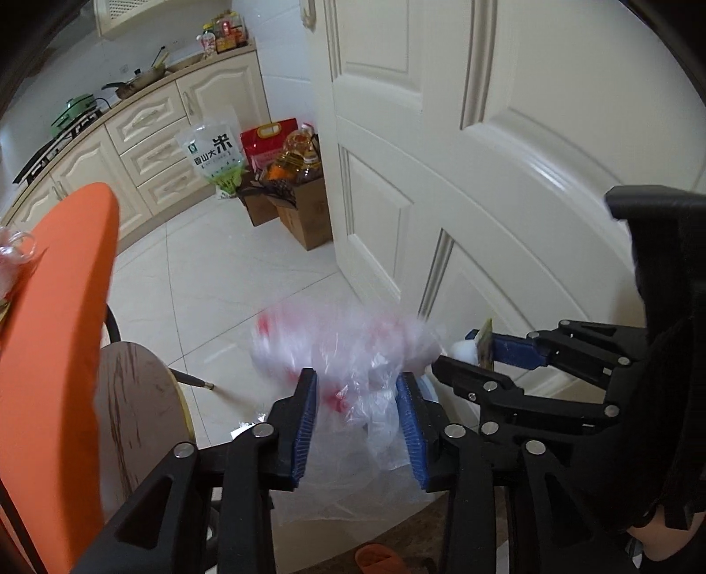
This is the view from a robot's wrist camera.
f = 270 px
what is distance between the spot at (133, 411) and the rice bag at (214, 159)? 113.2 cm
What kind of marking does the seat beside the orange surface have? The seat has streaky, darker lines across it, a bit like wood grain or marble.
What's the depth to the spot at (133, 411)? 28.6 cm
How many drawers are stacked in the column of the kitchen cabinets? There are three drawers stacked in the column.
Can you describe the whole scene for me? This is a home kitchen with cream cabinets along the back, a pale tiled floor and a large white panelled door on the right. Black gripper jaws are in the foreground around a crumpled clear plastic bag, and an orange surface with a seat next to it is on the left. Groceries, including a bag of rice and cardboard boxes, sit on the floor by the cabinets.
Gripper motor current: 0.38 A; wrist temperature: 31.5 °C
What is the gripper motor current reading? The gripper motor current is 0.38 A.
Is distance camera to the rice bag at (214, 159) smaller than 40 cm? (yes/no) no
